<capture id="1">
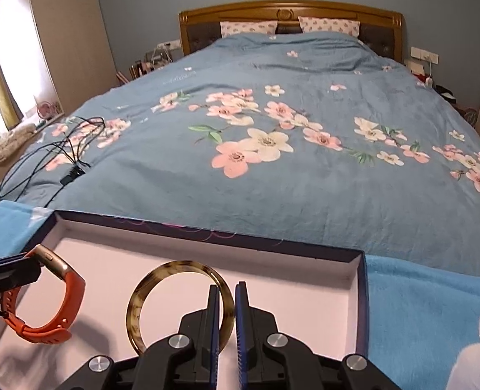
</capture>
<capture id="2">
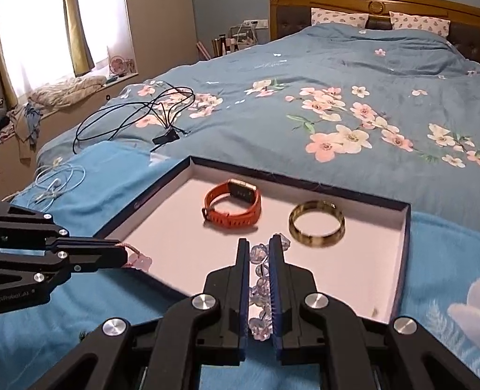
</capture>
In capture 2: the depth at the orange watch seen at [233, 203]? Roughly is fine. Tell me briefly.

Its depth is about 14 inches.

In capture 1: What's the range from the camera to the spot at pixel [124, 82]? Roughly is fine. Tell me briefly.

Approximately 96 inches.

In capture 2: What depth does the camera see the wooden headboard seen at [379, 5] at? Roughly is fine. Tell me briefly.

Roughly 61 inches.

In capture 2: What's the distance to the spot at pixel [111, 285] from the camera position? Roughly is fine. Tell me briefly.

About 11 inches.

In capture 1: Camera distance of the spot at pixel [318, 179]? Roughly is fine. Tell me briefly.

Depth: 15 inches.

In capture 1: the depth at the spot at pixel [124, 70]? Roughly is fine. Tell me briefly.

About 94 inches.

